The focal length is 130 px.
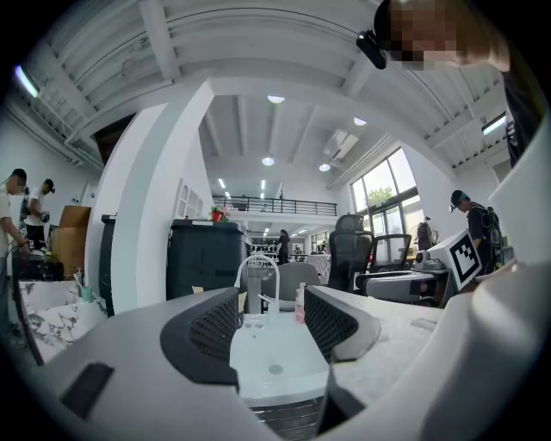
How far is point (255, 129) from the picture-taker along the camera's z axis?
4.964 m

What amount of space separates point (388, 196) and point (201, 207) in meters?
6.111

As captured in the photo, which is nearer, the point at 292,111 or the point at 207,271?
the point at 207,271

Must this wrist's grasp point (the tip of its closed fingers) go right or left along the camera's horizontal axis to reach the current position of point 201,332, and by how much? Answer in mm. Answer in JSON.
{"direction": "left", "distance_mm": 45}

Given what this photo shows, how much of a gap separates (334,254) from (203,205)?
9.312ft

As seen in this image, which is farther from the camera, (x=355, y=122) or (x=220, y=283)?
(x=355, y=122)

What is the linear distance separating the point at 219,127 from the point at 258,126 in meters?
1.714

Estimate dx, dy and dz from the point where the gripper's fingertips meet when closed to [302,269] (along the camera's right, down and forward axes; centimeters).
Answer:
(17.6, 26.1, 70.4)

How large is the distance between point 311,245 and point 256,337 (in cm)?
681.4

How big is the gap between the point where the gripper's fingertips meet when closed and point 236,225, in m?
0.753

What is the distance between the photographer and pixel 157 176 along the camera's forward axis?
52.7 cm

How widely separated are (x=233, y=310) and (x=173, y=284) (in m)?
0.910

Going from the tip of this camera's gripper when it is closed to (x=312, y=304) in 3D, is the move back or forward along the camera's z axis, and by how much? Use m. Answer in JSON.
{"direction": "back", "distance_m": 0.026}

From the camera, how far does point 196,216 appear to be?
7.846 ft

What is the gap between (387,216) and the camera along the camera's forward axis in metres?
4.139

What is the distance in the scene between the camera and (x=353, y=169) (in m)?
5.110

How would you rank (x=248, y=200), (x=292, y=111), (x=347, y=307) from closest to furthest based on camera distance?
(x=347, y=307) < (x=292, y=111) < (x=248, y=200)

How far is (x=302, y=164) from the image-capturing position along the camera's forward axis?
6551mm

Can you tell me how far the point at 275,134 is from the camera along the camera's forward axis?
4.965 m

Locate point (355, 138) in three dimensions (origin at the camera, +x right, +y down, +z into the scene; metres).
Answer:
(3.199, -3.304, 4.168)

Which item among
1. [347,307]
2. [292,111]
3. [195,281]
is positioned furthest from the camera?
[292,111]

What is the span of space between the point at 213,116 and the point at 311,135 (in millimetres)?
4153

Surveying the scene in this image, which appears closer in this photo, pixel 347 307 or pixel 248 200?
pixel 347 307

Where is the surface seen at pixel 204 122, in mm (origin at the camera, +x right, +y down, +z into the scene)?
(-2894, -4083, 4237)

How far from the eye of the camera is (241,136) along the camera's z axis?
5171 mm

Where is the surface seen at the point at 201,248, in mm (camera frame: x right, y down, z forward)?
(-465, 173, 753)

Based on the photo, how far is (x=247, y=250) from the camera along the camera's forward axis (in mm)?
948
